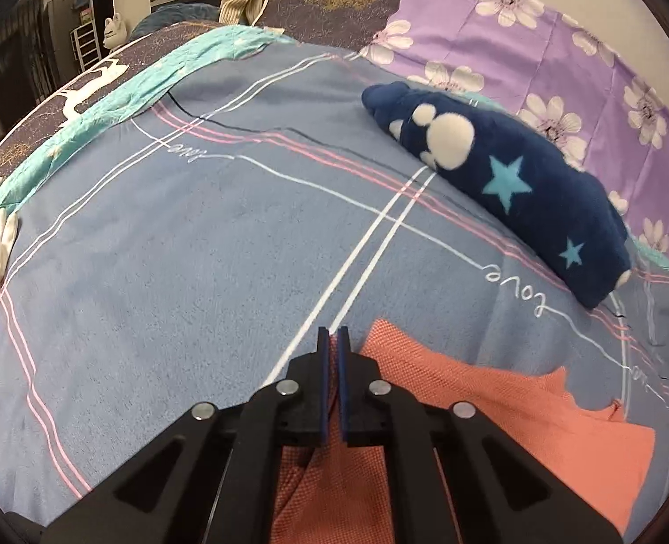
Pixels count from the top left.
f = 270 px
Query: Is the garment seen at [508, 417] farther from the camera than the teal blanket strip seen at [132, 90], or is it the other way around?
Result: teal blanket strip
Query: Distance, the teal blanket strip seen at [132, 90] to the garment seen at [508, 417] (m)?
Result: 0.633
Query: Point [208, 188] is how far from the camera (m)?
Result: 0.206
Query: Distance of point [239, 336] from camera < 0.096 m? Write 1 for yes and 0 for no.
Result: 0
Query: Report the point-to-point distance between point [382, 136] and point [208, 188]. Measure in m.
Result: 0.228
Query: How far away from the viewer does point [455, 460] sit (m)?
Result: 0.055
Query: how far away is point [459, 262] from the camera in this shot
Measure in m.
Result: 0.184
